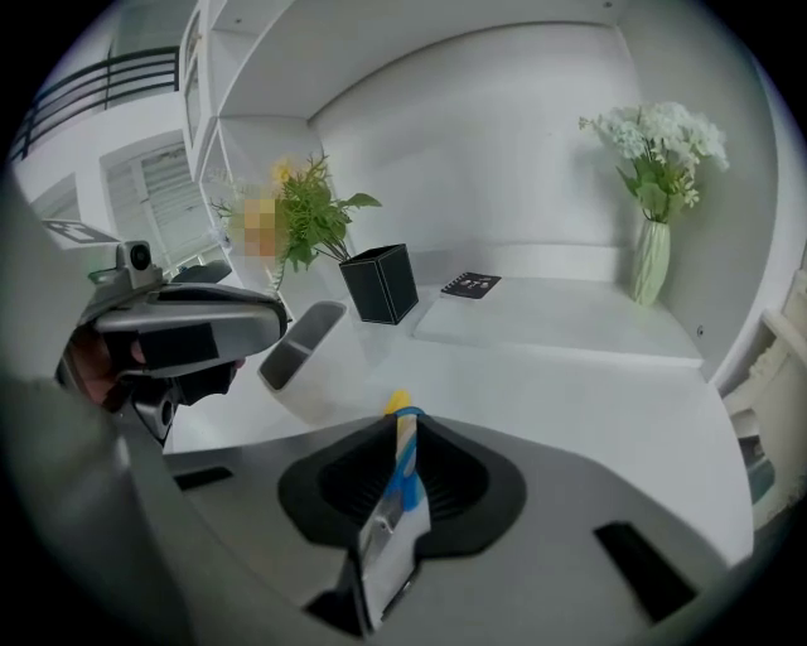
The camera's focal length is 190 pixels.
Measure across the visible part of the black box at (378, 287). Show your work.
Real size ≈ 11.8 cm
Edges: (352, 299), (412, 274)
Size in the image = √((412 − 352)² + (299 − 274)²) = 65 px
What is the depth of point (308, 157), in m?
0.356
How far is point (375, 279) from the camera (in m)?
0.288
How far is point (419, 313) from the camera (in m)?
0.340
